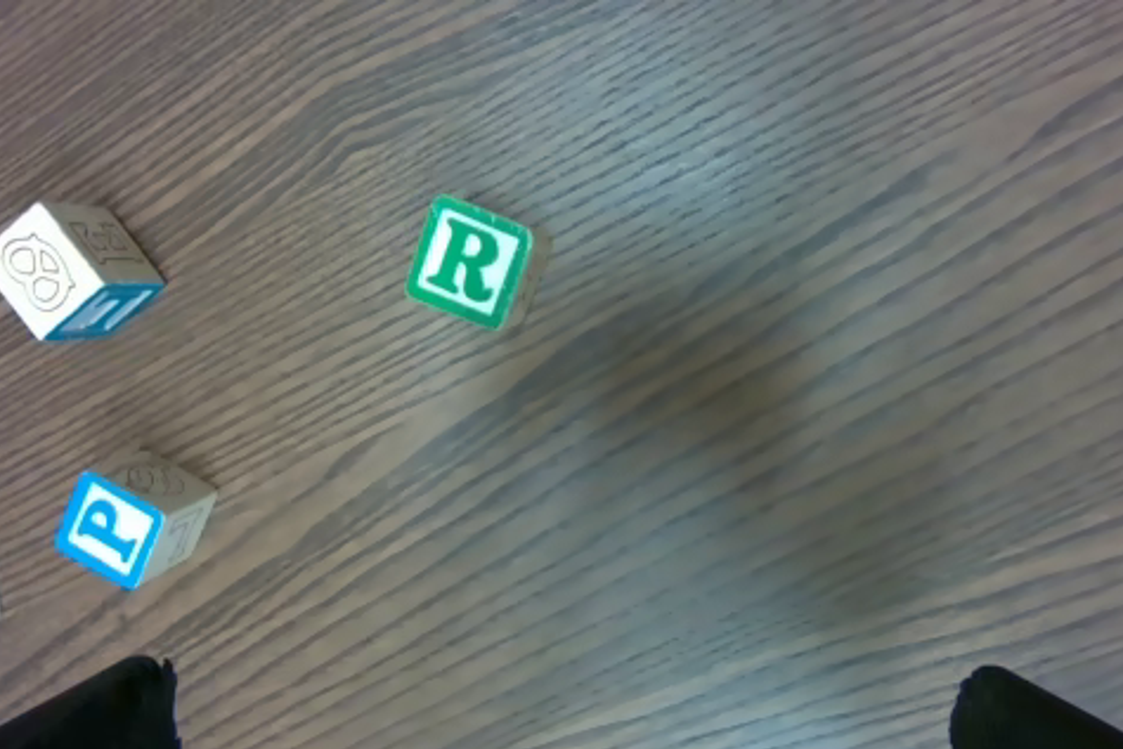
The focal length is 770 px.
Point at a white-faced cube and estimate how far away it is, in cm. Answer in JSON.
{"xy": [65, 263], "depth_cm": 22.1}
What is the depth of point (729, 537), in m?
0.25
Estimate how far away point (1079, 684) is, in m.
0.24
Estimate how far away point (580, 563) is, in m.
0.26
